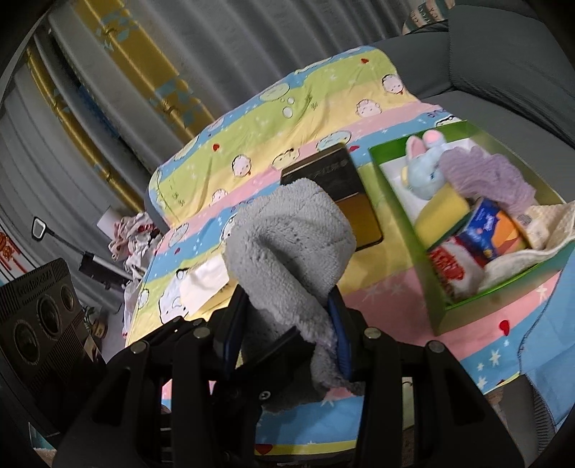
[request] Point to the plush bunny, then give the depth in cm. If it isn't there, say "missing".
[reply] (424, 169), 23.3 cm
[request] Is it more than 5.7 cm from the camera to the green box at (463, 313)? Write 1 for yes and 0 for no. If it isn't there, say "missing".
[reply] 1
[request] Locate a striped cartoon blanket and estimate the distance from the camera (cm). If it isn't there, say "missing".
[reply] (251, 119), 61.4 cm
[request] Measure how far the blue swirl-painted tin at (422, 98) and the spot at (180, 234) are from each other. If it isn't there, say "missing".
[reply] missing
